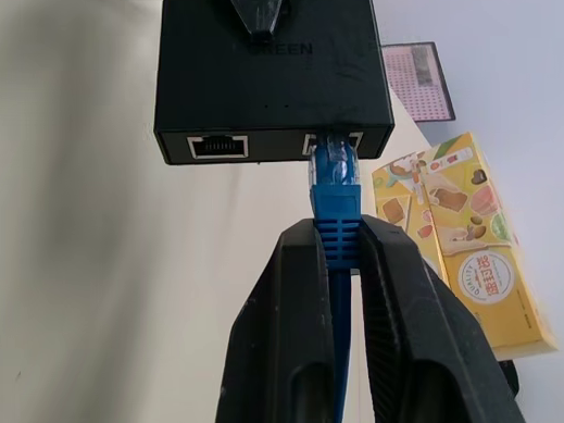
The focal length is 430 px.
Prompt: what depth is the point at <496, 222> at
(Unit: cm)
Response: 38.4 centimeters

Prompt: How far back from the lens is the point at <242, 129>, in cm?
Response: 10.7 centimeters

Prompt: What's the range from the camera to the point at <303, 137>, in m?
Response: 0.110 meters

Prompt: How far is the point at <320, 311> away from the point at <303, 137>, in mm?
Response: 55 millimeters

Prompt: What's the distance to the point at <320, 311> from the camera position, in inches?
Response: 2.6 inches

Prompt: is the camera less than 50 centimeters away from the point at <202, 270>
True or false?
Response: true

